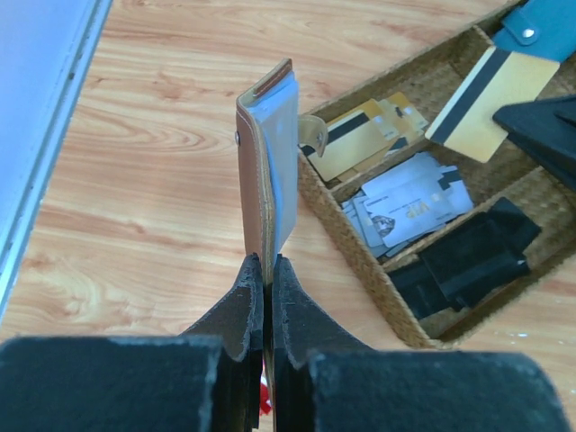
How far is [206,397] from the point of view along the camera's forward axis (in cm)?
3.1

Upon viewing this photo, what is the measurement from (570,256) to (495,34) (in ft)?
0.901

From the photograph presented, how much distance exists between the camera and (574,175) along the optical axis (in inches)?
9.78

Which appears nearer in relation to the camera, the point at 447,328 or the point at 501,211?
the point at 447,328

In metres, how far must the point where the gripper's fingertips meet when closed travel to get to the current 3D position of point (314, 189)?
0.238

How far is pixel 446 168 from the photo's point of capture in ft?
1.396

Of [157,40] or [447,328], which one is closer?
[447,328]

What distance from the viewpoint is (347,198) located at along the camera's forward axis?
16.33 inches

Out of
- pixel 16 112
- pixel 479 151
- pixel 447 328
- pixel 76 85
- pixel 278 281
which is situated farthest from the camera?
pixel 76 85

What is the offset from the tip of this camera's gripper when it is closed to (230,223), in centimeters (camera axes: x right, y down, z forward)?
(-5.4, -1.1, 26.7)

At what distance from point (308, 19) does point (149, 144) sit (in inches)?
10.16

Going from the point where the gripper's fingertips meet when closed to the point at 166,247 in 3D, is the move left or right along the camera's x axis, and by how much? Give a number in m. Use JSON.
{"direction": "left", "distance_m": 0.121}

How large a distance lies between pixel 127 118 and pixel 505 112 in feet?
1.254

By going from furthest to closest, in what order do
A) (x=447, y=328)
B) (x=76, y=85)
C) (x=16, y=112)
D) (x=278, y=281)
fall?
(x=76, y=85), (x=16, y=112), (x=447, y=328), (x=278, y=281)

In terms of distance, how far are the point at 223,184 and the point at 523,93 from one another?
0.285 m

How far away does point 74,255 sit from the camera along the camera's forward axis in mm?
397

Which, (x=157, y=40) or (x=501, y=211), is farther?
(x=157, y=40)

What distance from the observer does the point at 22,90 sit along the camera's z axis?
42.8 cm

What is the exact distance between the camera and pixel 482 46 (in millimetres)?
434

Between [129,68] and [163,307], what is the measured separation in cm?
29.2

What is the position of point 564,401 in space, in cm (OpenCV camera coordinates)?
(26.6, 17.9, 37.8)

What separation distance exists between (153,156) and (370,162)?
0.241 m

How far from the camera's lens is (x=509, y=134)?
0.281 m

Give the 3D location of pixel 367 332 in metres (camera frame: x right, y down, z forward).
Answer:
(0.079, 0.116, 0.388)

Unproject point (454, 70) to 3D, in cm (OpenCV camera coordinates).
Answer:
(20.2, -17.8, 48.2)

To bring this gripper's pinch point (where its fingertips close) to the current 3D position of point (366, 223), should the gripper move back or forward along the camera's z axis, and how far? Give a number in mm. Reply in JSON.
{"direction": "forward", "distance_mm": 251}

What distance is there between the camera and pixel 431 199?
1.350ft
